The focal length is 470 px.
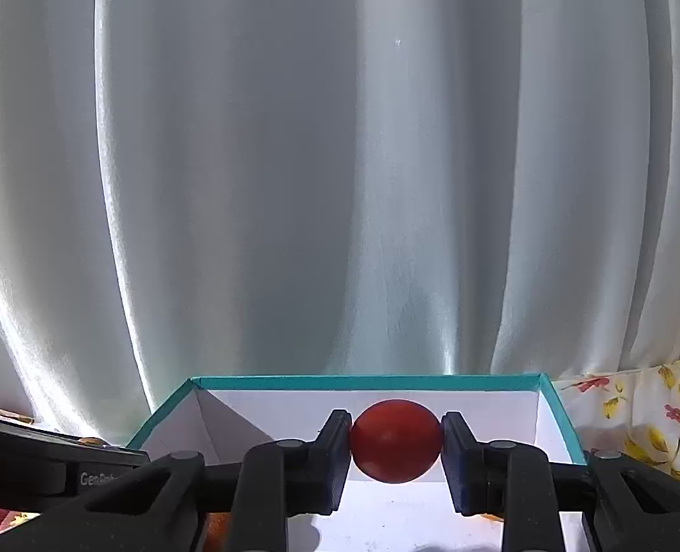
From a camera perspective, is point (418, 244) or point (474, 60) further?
point (418, 244)

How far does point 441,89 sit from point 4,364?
1.792ft

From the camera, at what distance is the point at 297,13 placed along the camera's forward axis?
341 mm

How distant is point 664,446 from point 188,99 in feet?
1.661

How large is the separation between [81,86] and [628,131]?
47.5 centimetres

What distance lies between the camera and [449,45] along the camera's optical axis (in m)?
0.340

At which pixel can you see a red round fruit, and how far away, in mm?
[395, 441], 121 mm

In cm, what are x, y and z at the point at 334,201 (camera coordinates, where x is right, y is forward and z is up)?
(-0.5, 40.1, 6.2)

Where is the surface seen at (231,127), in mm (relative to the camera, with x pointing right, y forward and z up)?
(-89, 367, 119)

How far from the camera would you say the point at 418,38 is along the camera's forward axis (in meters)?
0.338

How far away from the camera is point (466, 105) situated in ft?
1.188

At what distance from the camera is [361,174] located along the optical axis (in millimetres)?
393

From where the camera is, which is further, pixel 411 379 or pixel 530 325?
pixel 530 325

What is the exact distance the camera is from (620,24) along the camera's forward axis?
1.036 feet

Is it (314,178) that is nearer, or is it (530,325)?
(314,178)

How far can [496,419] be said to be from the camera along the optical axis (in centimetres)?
33.7

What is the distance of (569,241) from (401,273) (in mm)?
159

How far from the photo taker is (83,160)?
36.9 cm
